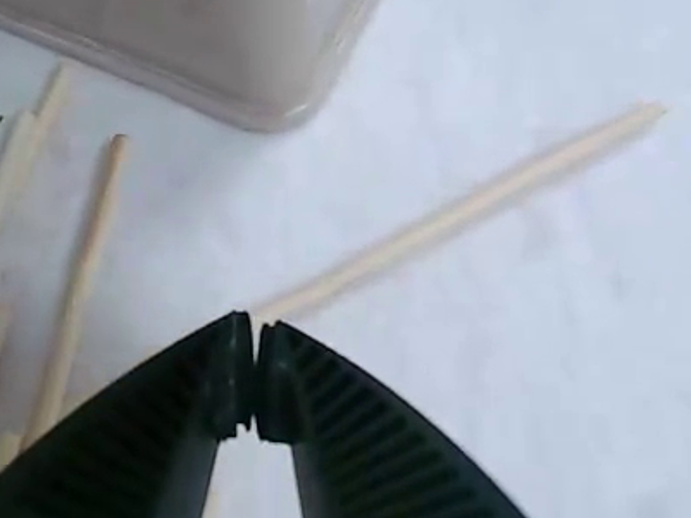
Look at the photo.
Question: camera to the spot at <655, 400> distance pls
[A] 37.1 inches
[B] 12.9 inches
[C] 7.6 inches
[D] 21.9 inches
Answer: [C] 7.6 inches

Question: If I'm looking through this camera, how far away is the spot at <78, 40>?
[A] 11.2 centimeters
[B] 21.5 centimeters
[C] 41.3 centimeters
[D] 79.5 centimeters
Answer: [B] 21.5 centimeters

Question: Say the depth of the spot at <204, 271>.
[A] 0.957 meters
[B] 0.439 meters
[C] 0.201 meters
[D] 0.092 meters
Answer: [C] 0.201 meters

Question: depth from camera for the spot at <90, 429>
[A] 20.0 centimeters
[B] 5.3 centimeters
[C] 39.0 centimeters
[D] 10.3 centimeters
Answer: [D] 10.3 centimeters

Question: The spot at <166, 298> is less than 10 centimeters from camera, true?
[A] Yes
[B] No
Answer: [B] No

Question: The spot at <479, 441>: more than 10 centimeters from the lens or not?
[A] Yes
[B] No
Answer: [A] Yes

